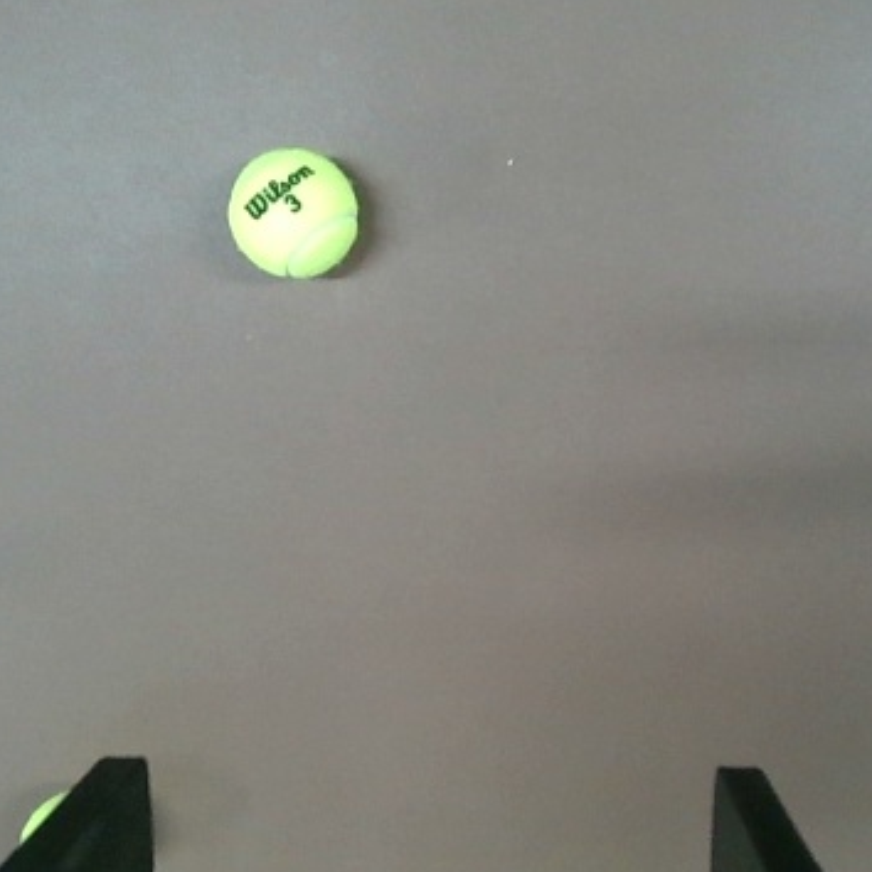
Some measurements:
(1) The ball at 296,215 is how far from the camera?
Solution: Approx. 49.5cm
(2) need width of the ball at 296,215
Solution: Approx. 6.8cm
